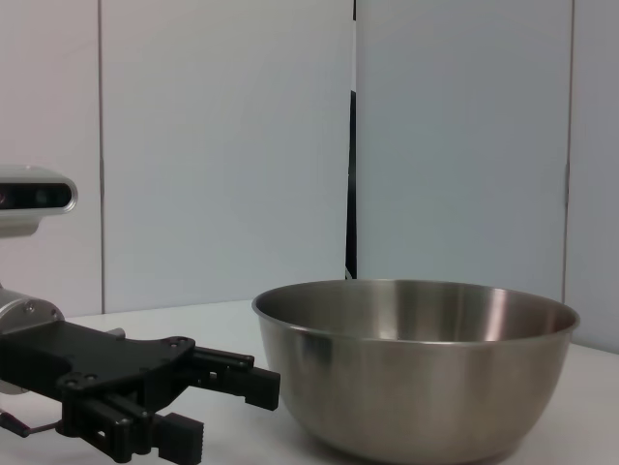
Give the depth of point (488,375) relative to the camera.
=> 325 mm.
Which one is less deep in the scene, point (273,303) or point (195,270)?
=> Point (273,303).
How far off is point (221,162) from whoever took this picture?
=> 885 mm.
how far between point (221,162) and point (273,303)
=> 465 mm.
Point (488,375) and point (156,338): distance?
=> 456 mm.
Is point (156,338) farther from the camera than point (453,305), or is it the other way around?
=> Point (156,338).
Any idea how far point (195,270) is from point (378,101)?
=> 403 mm.
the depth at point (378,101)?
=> 965 mm.
